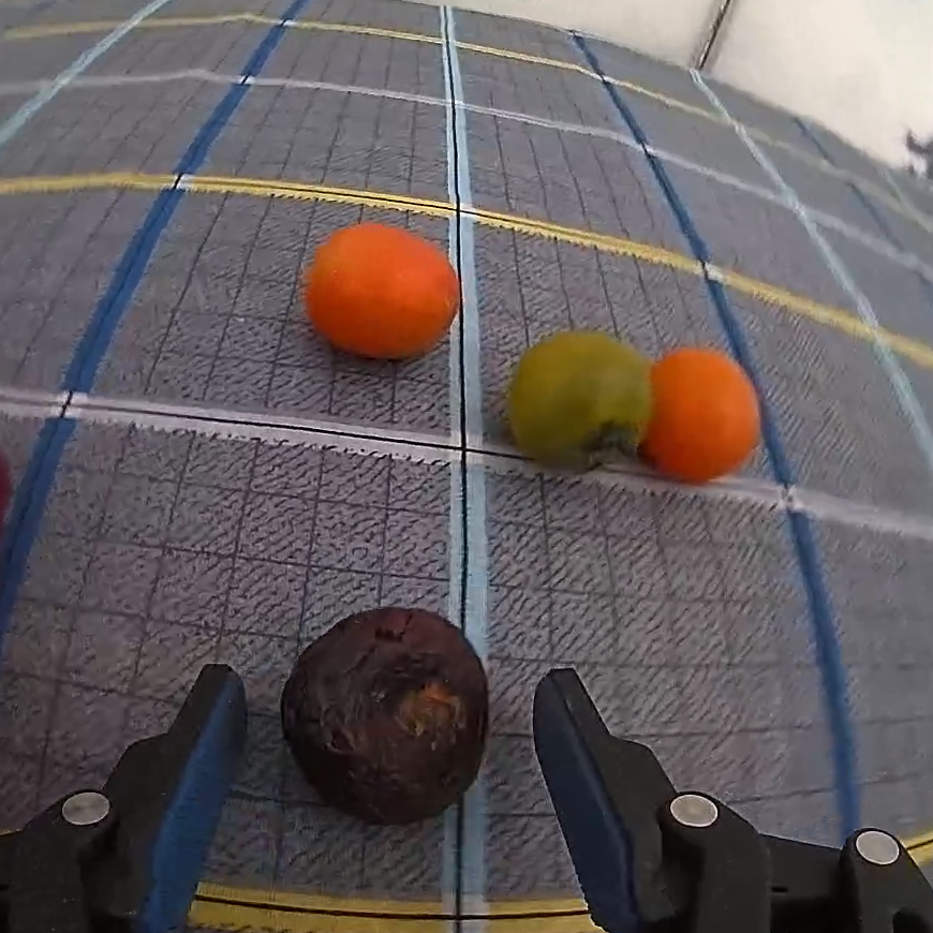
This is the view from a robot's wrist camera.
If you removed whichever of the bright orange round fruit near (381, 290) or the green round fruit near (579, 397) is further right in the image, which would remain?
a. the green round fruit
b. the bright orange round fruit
b
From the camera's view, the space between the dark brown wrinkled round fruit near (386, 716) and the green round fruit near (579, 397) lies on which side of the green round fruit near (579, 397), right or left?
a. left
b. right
a
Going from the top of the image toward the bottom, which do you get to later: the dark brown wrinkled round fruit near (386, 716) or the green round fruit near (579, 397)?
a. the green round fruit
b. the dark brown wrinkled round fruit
b
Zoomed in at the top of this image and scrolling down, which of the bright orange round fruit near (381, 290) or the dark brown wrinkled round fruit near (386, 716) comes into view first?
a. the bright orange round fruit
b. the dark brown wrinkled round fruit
a
